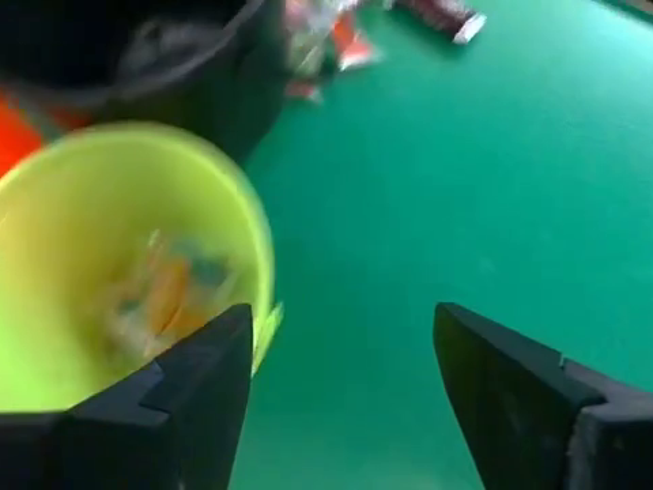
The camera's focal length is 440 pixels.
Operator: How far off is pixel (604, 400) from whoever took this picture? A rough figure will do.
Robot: Approx. 6 centimetres.
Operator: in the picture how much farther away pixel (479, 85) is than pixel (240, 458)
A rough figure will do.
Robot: Approx. 6 centimetres.
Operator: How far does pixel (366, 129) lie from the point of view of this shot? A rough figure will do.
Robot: Approx. 33 centimetres.
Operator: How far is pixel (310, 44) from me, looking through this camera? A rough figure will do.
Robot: Approx. 33 centimetres.
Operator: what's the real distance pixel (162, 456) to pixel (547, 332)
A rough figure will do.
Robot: Approx. 28 centimetres.
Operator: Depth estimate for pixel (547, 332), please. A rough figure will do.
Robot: Approx. 29 centimetres.
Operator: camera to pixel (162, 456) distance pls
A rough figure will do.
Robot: Approx. 5 centimetres.
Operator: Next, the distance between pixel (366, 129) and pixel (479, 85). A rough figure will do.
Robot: Approx. 9 centimetres.
